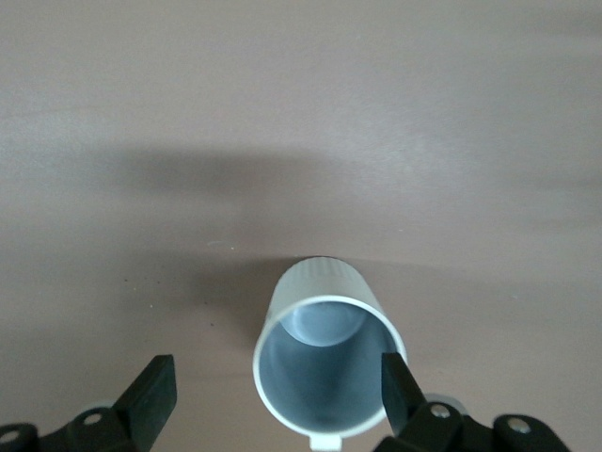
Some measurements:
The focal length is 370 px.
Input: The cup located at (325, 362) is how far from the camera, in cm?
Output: 27.0 cm.
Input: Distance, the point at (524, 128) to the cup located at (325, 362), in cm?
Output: 22.7 cm.
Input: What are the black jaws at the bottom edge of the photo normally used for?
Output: gripping and picking things up
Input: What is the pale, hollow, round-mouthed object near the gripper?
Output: a white plastic cup or cap
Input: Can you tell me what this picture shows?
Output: A white, cup-like plastic container lies on its side on a plain greyish-beige surface, with its open end facing the camera between two black gripper fingers.
